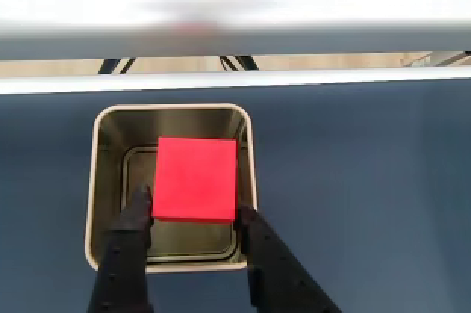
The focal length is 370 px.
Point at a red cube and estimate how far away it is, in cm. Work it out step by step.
Position in the image: (194, 191)
Edge pixels: (193, 221), (196, 139)
Size in pixels = sqrt((196 - 193)**2 + (221 - 139)**2) = 82 px
Actual size ~ 3.2 cm
Depth = focal length * actual size / size in pixels = 370 * 3.2 / 82 = 14.4 cm
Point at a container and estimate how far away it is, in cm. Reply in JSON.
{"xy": [127, 133], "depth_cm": 21.5}
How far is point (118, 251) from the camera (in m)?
0.119
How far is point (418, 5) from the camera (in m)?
0.195
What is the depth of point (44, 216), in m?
0.234
